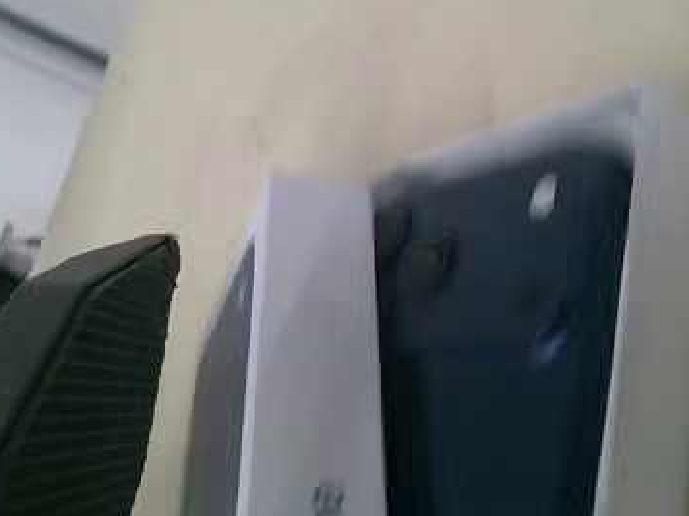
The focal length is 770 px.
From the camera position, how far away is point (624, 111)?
124 mm

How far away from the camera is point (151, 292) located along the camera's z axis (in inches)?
3.54

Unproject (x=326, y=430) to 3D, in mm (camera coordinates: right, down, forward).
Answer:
(-3, 33, 149)

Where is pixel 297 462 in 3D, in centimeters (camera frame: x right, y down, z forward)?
(-0.9, 3.8, 14.4)

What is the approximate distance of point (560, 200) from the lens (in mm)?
129

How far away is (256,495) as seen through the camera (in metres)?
0.139

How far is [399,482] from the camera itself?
0.477 feet

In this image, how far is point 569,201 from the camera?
12.7 cm

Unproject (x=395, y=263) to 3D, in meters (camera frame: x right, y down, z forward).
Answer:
(0.011, 0.001, 0.169)

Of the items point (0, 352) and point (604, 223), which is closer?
point (0, 352)

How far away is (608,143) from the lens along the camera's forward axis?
0.410 ft

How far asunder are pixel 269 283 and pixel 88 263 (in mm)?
78

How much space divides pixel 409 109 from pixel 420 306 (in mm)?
98

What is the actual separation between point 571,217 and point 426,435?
48 mm

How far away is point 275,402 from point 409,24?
15.5 centimetres

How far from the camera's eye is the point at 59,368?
0.217 feet

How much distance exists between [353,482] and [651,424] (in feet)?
0.191

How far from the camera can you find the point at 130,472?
0.082 meters

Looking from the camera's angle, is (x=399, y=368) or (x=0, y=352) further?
(x=399, y=368)

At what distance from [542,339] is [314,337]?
0.052 meters
